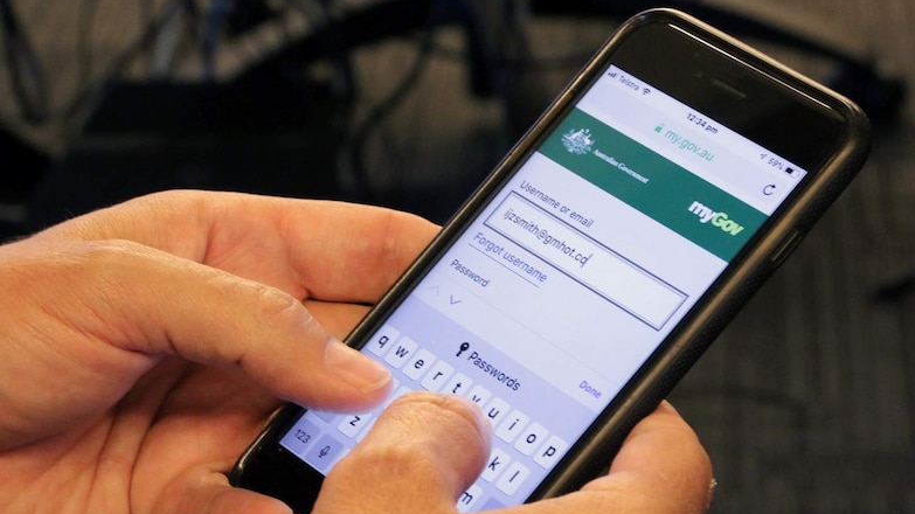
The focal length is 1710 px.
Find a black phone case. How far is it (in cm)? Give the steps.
Pixel: (680, 341)
Opposite edges: (288, 500), (858, 108)
Size in the image = sqrt((858 - 288)^2 + (500 - 108)^2) = 692 px
True size: about 14.9 cm
Distance from the camera = focal length * true size / size in the image = 1710 * 14.9 / 692 = 36.8 cm
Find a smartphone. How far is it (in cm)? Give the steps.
Pixel: (596, 257)
Opposite edges: (297, 509), (806, 80)
Size in the image = sqrt((806 - 297)^2 + (509 - 80)^2) = 666 px
True size: about 14.7 cm
Distance from the camera = focal length * true size / size in the image = 1710 * 14.7 / 666 = 37.7 cm
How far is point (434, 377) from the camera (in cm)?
38.0
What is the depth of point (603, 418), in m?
0.368
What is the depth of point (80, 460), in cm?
38.9
